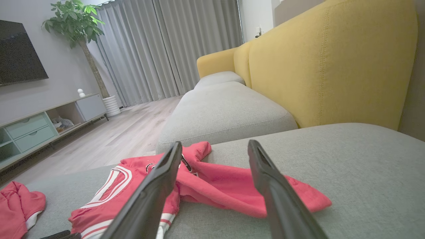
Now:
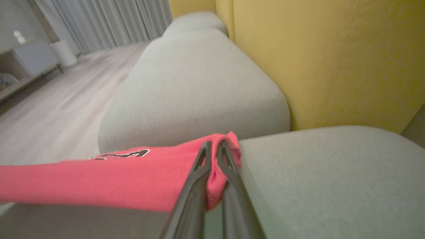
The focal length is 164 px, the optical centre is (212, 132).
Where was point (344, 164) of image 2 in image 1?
[327, 134]
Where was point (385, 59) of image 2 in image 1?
[351, 79]
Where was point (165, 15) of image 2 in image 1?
[193, 76]
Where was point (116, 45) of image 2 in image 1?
[152, 100]
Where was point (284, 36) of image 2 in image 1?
[286, 76]
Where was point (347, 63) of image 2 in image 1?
[326, 85]
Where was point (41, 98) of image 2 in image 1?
[90, 138]
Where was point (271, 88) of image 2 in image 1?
[281, 110]
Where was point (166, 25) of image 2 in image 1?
[194, 83]
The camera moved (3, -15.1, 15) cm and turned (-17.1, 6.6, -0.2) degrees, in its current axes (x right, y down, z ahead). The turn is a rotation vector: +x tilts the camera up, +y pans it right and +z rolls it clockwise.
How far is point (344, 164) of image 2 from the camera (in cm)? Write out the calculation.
Same point in image 1: (327, 134)
Lens distortion: small
Without the rotation = (327, 134) rotated by (17.1, -6.6, 0.2) degrees = (305, 86)
Shift in y = 86 - 164 = -78 px
Pixels from centre = 86 - 132 = -46 px
Depth = (focal length × move down - pixels from centre × move ahead) / shift = (164 × (-15.1) - (-46) × 15) / (-78) = (-2476.4 - (-690)) / (-78) = -1786.4 / (-78) = 22.9 cm
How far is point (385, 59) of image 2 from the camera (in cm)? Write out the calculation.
Same point in image 1: (351, 79)
Lens distortion: too large to triangulate
Depth ≈ 28.5 cm
